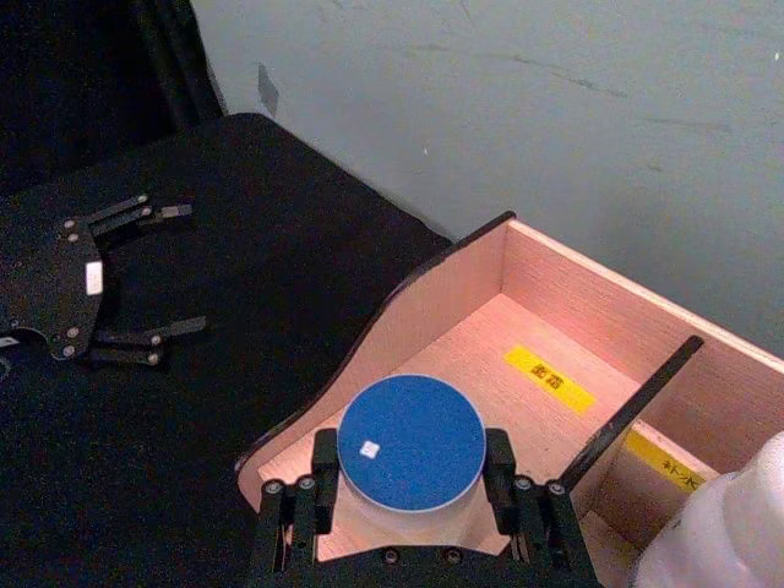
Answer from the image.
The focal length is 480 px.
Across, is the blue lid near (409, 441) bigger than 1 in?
yes
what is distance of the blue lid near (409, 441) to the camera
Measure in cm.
15.2 cm
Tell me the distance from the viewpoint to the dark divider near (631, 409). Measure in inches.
7.1 in
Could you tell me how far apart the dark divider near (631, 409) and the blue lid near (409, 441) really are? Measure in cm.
8.9 cm
